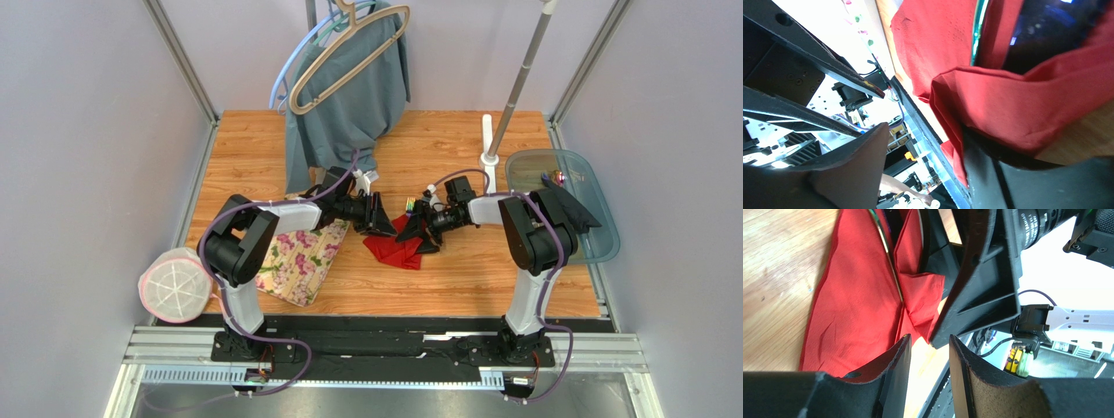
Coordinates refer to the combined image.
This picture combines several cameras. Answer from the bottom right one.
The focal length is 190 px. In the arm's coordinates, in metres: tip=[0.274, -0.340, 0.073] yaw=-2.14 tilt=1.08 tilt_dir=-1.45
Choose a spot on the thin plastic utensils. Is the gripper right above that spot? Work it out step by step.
Thin plastic utensils: pixel (889, 256)
Spot straight below the gripper: (877, 323)
Error right in the image ≈ 0.015 m
Error up in the image ≈ 0.063 m
Image right, in the arm's axes = (cos(yaw), sin(yaw)) = (cos(-2.14), sin(-2.14)) = (-0.539, -0.842)
Image up, in the arm's axes = (-sin(yaw), cos(yaw)) = (0.842, -0.539)
Move = error right × image right + error up × image up = 0.015 × (-0.539, -0.842) + 0.063 × (0.842, -0.539) = (0.045, -0.047) m
Goal = tip + move = (0.274, -0.340) + (0.045, -0.047) = (0.319, -0.387) m
Distance to move = √(0.045² + (-0.047)²) = 0.065 m
Lined up (within 0.02 m)? 0.065 ≥ 0.02, so no
